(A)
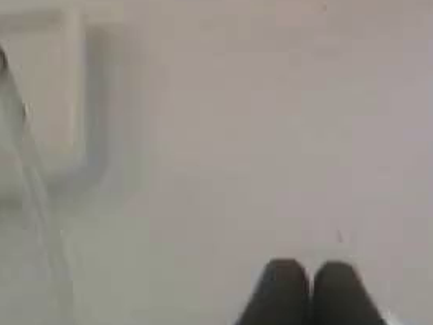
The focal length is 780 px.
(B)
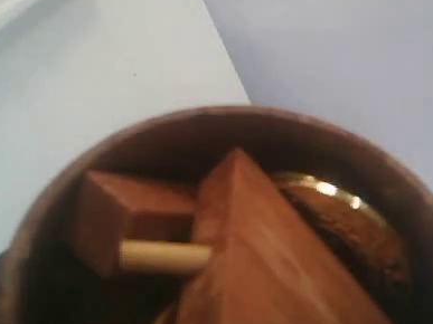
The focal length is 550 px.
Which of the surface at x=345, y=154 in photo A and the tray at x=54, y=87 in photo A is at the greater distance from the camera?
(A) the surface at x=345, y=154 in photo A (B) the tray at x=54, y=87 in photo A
B
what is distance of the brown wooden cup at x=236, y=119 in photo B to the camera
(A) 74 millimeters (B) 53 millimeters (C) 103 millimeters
C
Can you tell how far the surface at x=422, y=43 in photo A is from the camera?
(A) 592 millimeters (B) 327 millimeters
A
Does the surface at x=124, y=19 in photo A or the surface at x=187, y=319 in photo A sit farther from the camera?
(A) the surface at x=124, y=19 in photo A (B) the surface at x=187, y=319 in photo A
A
